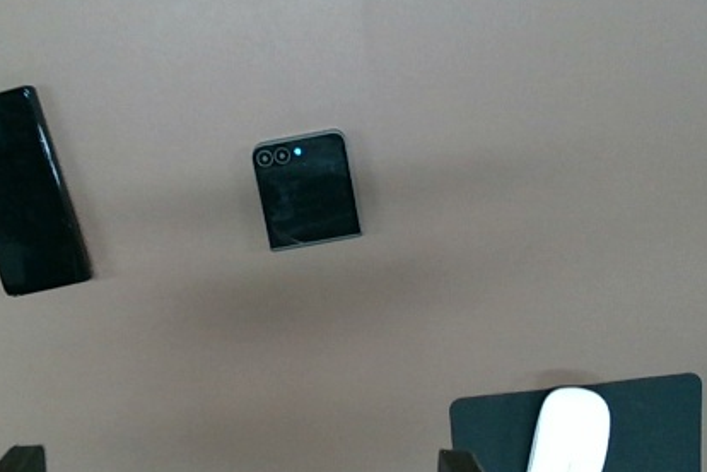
- If the small squarish black phone near (304, 192) had been mistakenly moved to exactly where the long slim black phone near (17, 188) is, which way would it need to go back in the image, left or right?
= right
- Is the strip of image to the left of the long slim black phone near (17, 188) wider than the strip to its right?
= no
